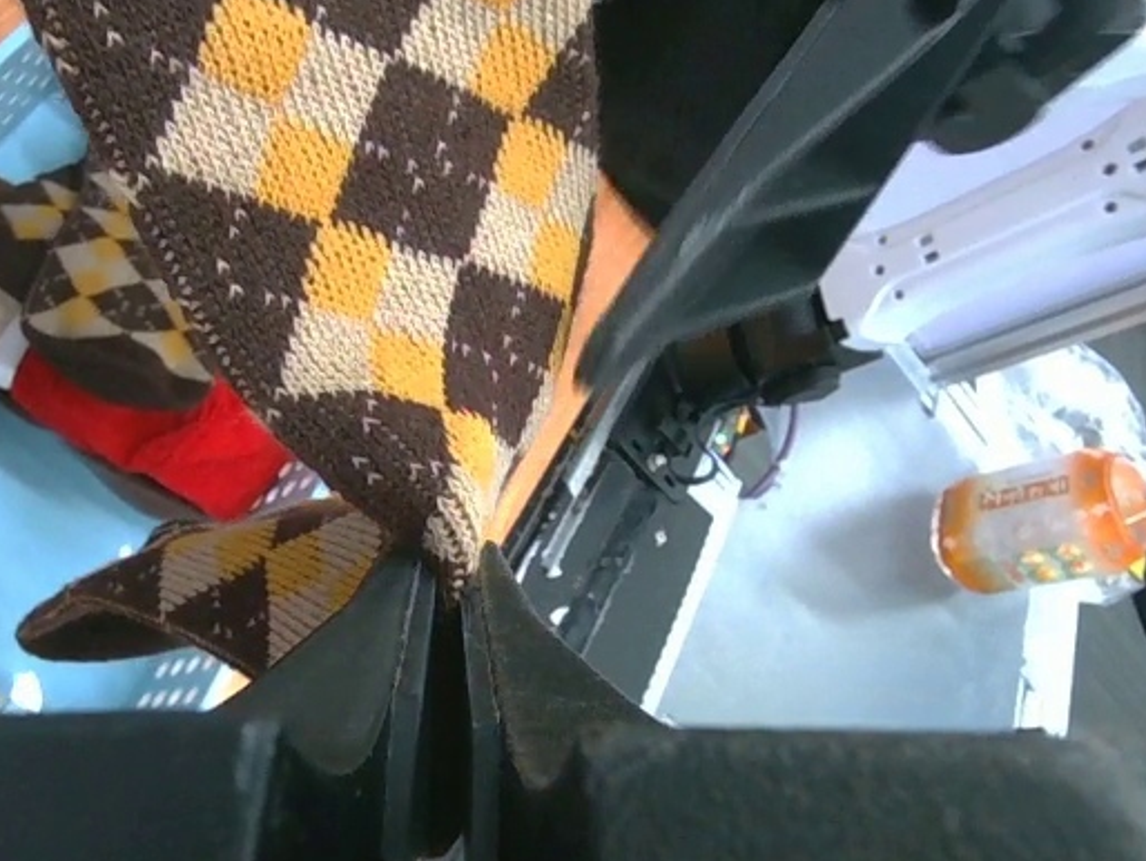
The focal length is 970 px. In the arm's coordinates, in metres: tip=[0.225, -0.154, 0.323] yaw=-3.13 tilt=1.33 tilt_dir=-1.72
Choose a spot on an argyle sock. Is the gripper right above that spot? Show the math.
Argyle sock: at (319, 41)
Where the gripper would land: (25, 720)
Gap right in the image: about -0.042 m, ignoring height (the point only appears right of the landing spot because of the viewpoint)
Gap up in the image: about 0.048 m
Image right, in the arm's axes = (cos(yaw), sin(yaw)) = (cos(-3.13), sin(-3.13)) = (-1.000, -0.012)
Image up, in the arm's axes = (-sin(yaw), cos(yaw)) = (0.012, -1.000)
Move = gap right * image right + gap up * image up = -0.042 * (-1.000, -0.012) + 0.048 * (0.012, -1.000) = (0.043, -0.047) m
New position = tip + move = (0.225, -0.154) + (0.043, -0.047) = (0.268, -0.201) m
Length of the move = sqrt(0.043^2 + (-0.047)^2) = 0.064 m
Lined up (within 0.02 m)? 0.064 >= 0.02, so no
